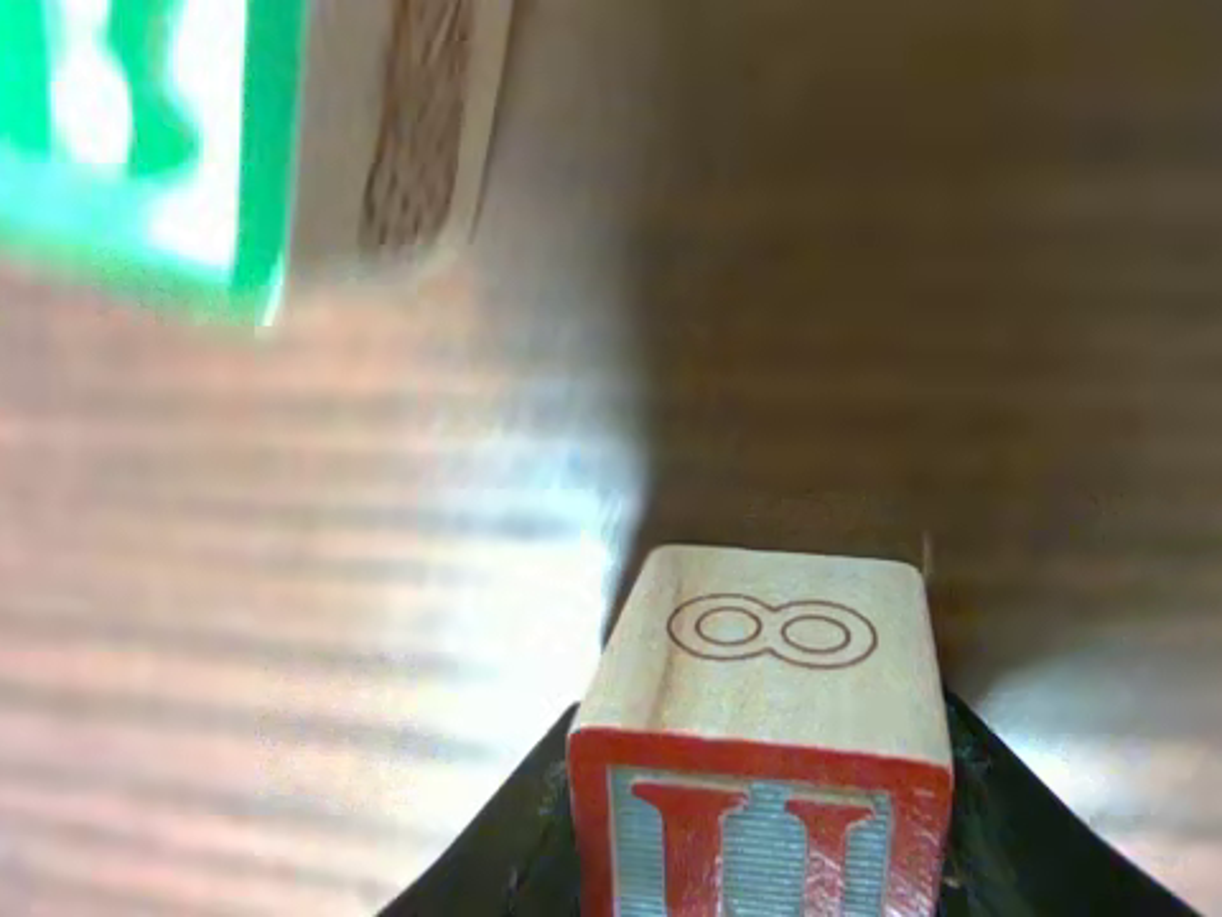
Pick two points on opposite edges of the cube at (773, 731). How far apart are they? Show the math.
True size ≈ 3.1 cm
Opposite edges: (571, 731), (945, 731)
Size in pixels = 945 - 571 = 374 px
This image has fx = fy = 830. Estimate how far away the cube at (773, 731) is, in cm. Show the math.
Distance from the camera = focal length × true size / size in pixels = 830 × 3.1 / 374 = 6.9 cm
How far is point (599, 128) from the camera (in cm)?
7.6
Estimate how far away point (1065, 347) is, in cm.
7.7
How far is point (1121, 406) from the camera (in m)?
0.078
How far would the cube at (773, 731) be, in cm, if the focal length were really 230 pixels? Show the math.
Distance from the camera = focal length × true size / size in pixels = 230 × 3.1 / 374 = 1.9 cm
